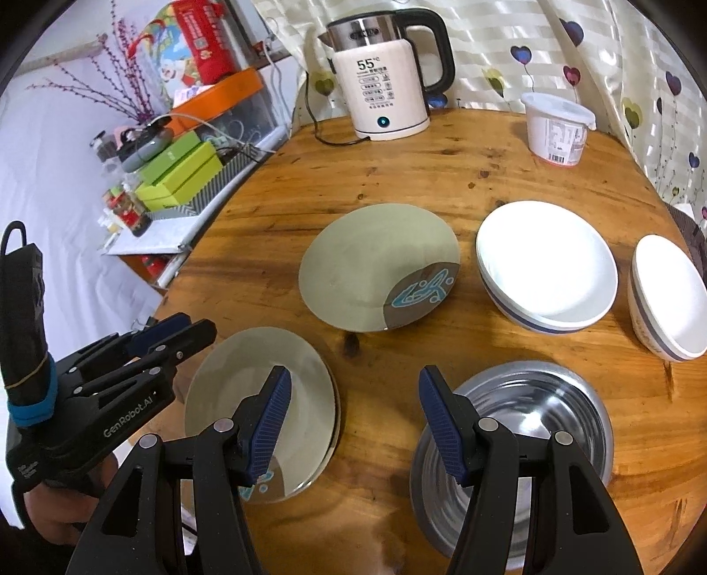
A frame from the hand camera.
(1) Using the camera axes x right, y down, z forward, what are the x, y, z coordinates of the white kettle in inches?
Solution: 2.5, -12.1, 14.4
